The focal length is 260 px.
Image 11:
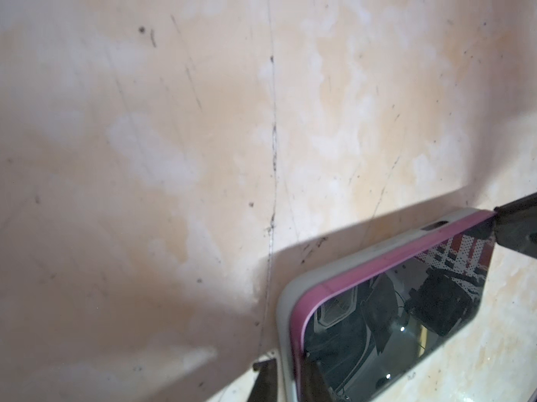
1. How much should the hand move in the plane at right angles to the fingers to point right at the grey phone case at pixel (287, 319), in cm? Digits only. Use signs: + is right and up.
[+0.0, +1.7]
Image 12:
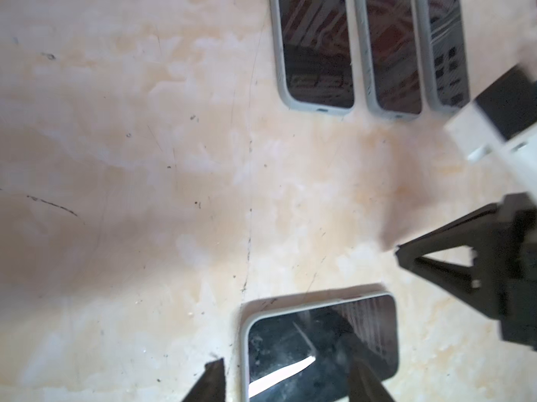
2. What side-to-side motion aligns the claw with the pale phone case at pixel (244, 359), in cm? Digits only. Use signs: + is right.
-2.8
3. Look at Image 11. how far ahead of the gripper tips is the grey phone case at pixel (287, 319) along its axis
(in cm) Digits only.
1.0
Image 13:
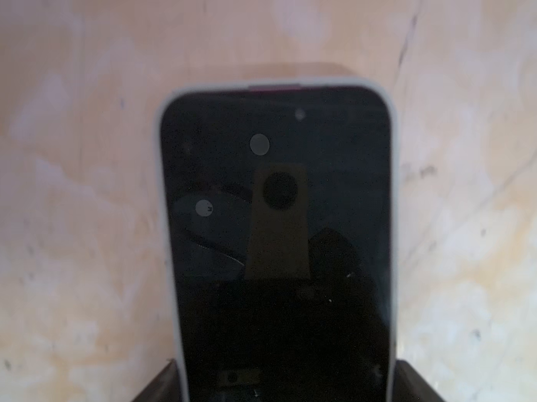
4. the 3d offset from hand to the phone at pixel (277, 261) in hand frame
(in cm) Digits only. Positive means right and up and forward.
[-0.2, +4.1, +1.0]
